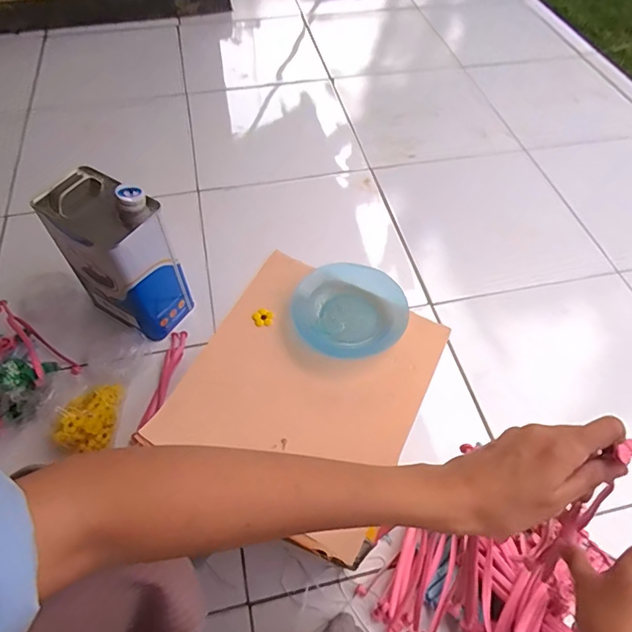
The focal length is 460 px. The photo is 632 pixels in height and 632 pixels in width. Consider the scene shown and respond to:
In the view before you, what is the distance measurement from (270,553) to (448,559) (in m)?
0.23

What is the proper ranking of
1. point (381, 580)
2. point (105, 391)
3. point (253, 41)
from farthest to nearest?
point (253, 41), point (105, 391), point (381, 580)

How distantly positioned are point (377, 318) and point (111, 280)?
0.41 meters

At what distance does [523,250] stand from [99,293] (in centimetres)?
84.3

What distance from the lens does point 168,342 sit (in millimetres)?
788

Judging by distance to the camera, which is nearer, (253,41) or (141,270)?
(141,270)

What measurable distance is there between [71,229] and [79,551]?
54.7cm

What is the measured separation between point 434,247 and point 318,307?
613 mm

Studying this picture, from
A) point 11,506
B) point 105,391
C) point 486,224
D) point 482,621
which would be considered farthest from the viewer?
point 486,224

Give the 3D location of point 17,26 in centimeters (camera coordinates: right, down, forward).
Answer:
(-80.8, -78.5, 124.4)

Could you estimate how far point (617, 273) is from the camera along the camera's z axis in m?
0.91

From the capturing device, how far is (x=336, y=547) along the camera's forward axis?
1.290 ft

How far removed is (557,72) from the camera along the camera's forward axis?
1.22 meters

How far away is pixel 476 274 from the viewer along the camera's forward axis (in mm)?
1021

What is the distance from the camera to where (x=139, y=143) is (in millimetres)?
1302

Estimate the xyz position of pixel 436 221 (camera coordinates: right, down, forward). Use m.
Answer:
(0.278, -0.218, 1.057)

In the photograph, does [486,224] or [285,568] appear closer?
[285,568]

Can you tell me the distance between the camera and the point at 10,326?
748 millimetres

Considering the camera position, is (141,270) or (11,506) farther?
(141,270)

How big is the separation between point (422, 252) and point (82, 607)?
37.51 inches

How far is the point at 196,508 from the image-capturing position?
23.1 centimetres

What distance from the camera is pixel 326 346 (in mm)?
516

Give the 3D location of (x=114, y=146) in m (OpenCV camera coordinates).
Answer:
(-0.565, -0.474, 1.284)
